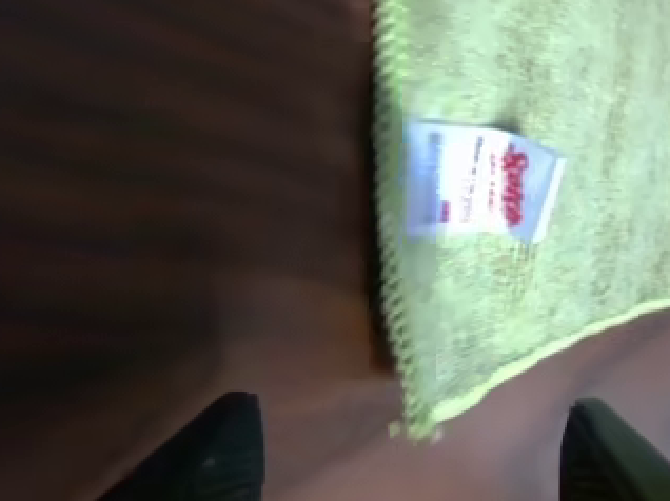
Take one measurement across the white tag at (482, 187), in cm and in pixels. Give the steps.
Physical span ~ 2.2 cm
Opposite edges: (481, 233), (485, 127)
Apparent span = sqrt((485 - 481)**2 + (233 - 127)**2) = 106 px
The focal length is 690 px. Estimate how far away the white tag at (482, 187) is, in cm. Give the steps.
Depth = focal length * physical span / apparent span = 690 * 2.2 / 106 = 14.3 cm
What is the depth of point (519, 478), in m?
0.178
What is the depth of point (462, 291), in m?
0.144
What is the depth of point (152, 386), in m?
0.098
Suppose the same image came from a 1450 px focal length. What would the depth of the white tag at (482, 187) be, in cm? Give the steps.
Depth = focal length * physical span / apparent span = 1450 * 2.2 / 106 = 30.1 cm
